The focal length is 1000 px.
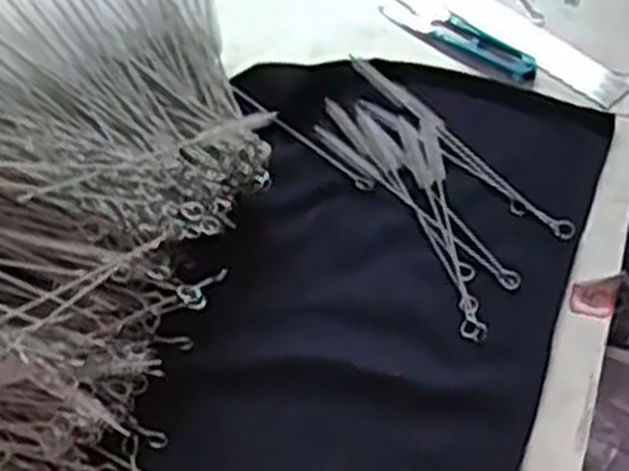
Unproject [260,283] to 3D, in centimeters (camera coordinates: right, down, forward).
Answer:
(-2.9, 2.7, 55.4)

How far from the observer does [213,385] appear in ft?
1.708

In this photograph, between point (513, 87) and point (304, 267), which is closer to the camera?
point (304, 267)

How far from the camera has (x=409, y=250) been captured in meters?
0.567

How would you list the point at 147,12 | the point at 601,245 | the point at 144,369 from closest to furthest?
1. the point at 144,369
2. the point at 601,245
3. the point at 147,12

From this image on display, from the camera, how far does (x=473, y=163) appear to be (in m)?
0.597

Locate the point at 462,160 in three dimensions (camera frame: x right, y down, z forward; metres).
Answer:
(0.089, -0.045, 0.601)

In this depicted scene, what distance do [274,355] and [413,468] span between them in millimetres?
98

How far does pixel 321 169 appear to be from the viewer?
61.5cm

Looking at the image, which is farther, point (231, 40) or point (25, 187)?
point (231, 40)

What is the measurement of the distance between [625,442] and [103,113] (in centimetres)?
49.0

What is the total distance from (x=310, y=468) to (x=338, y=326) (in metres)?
0.084

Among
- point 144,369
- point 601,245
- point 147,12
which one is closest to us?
point 144,369

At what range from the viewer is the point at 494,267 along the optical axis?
55.4cm

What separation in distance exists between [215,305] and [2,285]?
112mm

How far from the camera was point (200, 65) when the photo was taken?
2.023ft

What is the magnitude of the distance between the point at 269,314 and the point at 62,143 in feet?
0.445

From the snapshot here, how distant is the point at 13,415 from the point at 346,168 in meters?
0.241

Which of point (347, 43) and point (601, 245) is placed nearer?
point (601, 245)

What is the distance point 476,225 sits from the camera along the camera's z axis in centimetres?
56.9

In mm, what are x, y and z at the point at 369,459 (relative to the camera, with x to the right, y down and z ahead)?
(27, 111, 488)

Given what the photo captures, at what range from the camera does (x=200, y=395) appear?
1.694 ft

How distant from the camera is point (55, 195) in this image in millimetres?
503
